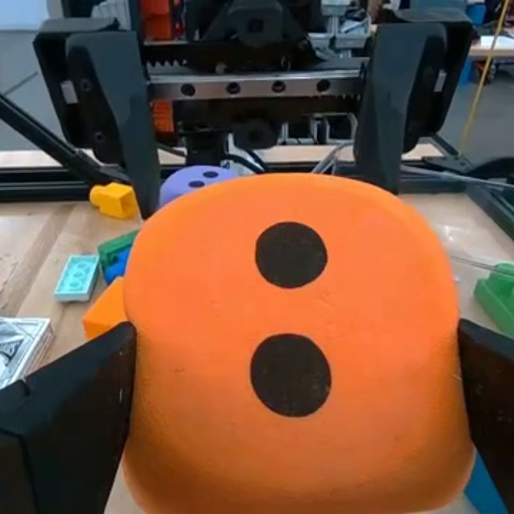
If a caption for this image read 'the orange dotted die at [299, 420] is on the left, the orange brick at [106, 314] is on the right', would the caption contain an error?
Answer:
yes
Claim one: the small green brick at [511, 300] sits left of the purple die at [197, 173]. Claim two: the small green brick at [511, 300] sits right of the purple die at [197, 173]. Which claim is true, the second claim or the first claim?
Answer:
the second claim
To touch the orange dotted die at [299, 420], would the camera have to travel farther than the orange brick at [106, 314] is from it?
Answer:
no
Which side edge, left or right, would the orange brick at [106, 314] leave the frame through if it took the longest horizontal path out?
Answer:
right
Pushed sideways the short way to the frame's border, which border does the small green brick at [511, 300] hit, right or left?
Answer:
right
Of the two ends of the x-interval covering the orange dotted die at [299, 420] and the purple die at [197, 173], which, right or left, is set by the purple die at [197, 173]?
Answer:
left
